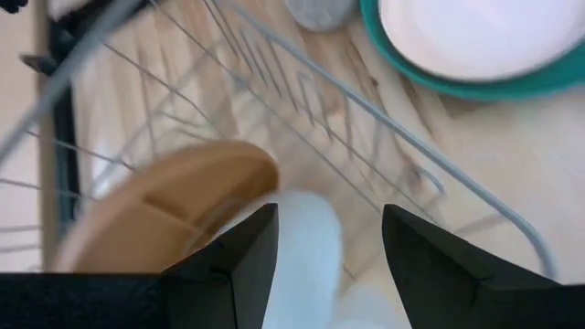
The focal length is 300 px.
How do I get my jaws over to the white plate at x=476, y=40? Need all three directions.
[A] left: 17.4 centimetres; down: 7.5 centimetres; forward: 22.9 centimetres [B] right: 17.4 centimetres; down: 7.5 centimetres; forward: 22.9 centimetres [C] left: 17.4 centimetres; up: 7.5 centimetres; forward: 22.9 centimetres [D] right: 17.4 centimetres; up: 7.5 centimetres; forward: 22.9 centimetres
[D]
L/R offset to the green plate at x=559, y=76 from the tips?
[A] left: 21.7 centimetres [B] right: 21.7 centimetres
[B]
Checking: how far is the green plate at x=559, y=76 from my camera right now?
[A] 25.2 centimetres [B] 71.7 centimetres [C] 42.5 centimetres [D] 120.8 centimetres
[A]
How far is the green plate at x=559, y=76 from the tool's pointing line, up or down, in the wrist camera image?
[A] down: 4.3 centimetres [B] up: 4.3 centimetres
[B]
